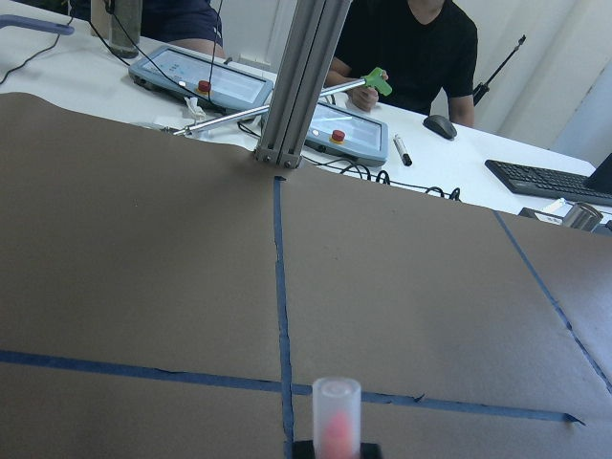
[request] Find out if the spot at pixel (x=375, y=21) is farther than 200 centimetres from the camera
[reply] no
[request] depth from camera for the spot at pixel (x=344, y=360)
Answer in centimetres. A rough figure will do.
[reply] 43 centimetres
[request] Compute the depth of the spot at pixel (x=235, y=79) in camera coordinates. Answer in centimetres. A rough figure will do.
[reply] 108 centimetres
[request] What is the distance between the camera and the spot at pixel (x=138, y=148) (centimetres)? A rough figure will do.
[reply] 61 centimetres
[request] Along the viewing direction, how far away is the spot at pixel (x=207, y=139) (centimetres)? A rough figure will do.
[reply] 88 centimetres
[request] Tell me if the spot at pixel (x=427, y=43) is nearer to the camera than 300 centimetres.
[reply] yes
